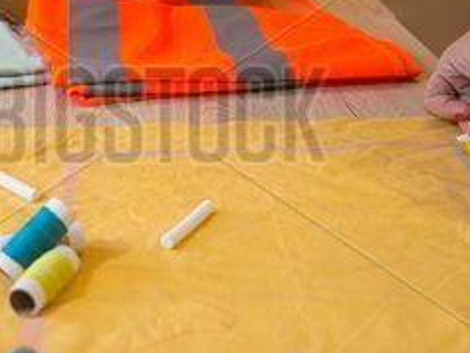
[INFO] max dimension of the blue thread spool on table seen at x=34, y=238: 2.2 inches
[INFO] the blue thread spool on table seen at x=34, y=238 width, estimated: 0.9 inches
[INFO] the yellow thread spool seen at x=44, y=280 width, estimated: 0.9 inches
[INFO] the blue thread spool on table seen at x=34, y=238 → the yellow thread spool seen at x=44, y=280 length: 1.6 inches
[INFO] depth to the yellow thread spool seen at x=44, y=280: 29.9 inches
